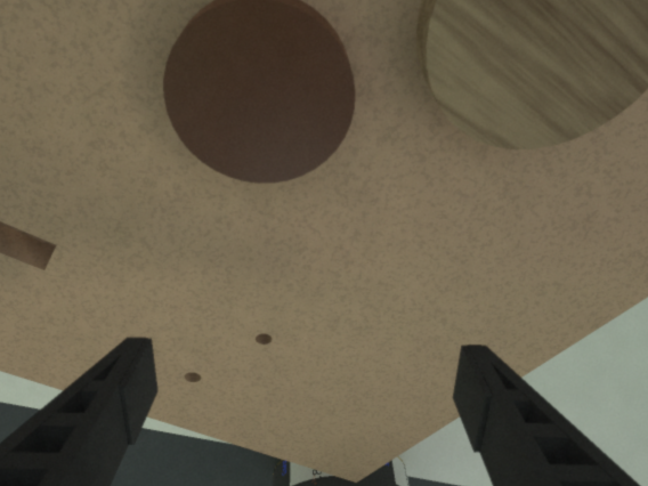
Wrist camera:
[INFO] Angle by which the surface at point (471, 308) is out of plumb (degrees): 90
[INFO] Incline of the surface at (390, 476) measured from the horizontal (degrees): 90
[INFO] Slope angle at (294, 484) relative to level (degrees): 90
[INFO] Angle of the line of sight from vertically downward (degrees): 39
